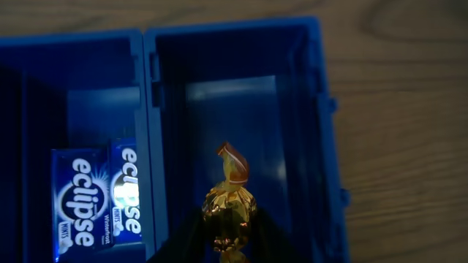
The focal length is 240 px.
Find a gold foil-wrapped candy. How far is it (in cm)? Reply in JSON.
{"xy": [229, 204], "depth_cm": 8.1}
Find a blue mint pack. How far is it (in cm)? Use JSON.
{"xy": [82, 227], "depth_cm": 17.0}
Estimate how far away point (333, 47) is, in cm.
22.9
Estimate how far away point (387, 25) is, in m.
0.235
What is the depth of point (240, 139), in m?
0.209
